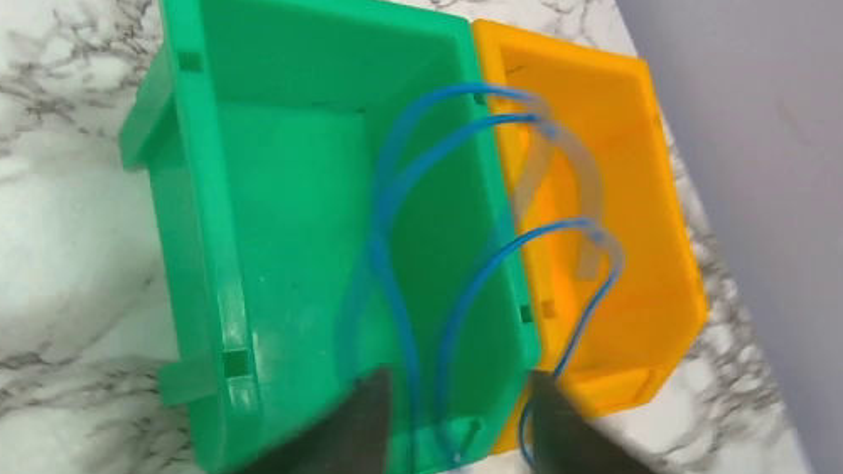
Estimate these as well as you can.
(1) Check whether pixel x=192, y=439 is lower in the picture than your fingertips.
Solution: yes
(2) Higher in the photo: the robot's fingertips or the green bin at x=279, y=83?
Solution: the green bin at x=279, y=83
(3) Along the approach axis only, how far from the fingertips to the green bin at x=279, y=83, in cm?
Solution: roughly 15.8 centimetres
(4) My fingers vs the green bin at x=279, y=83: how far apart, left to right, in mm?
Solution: 80 millimetres to the left
